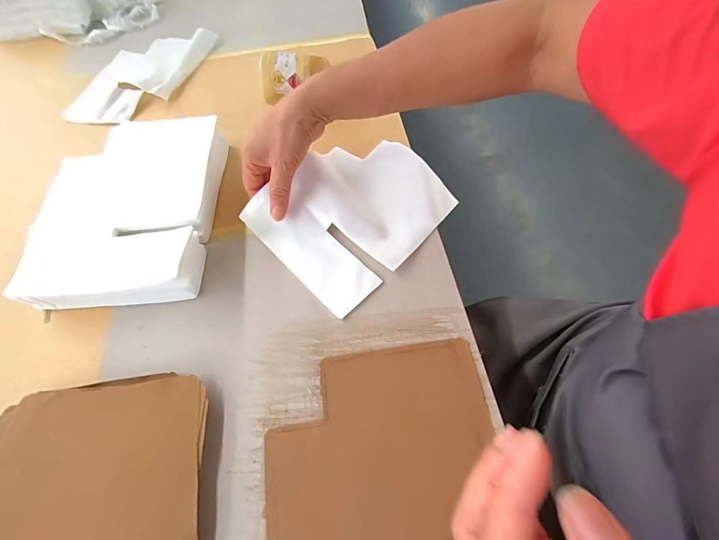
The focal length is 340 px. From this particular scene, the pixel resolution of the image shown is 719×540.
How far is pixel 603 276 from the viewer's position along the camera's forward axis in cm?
121.8

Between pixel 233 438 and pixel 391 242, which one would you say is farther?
pixel 391 242

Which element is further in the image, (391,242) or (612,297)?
(612,297)

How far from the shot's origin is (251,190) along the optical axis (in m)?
0.39

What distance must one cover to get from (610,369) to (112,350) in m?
0.47

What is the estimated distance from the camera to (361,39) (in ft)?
1.87

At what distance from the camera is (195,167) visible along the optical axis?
1.289ft

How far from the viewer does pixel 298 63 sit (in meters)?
0.46

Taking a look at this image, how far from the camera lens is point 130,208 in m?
0.37

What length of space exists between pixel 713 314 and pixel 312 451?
0.966ft

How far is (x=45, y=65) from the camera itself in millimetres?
577

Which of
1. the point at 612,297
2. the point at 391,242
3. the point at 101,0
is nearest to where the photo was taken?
the point at 391,242

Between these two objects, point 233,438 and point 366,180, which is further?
point 366,180

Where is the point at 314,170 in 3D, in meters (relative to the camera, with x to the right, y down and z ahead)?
(-0.053, -0.118, 0.404)

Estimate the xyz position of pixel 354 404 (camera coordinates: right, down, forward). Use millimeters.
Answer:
(-5, 123, 310)

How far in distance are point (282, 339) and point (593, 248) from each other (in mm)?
1261

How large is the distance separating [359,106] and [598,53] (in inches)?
7.77

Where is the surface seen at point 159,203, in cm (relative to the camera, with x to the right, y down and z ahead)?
(-22.1, -7.3, 37.4)

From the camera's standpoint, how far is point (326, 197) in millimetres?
388

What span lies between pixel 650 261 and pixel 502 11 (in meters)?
1.23

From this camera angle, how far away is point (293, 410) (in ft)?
1.02

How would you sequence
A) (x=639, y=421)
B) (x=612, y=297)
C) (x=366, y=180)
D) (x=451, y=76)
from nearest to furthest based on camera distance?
1. (x=639, y=421)
2. (x=451, y=76)
3. (x=366, y=180)
4. (x=612, y=297)

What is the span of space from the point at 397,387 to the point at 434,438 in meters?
0.05
